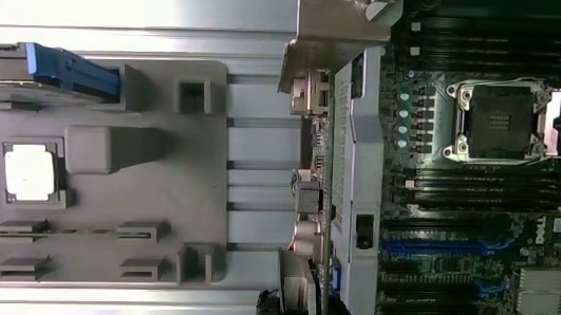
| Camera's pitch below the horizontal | 87 deg |
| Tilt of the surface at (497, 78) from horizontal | 1 deg |
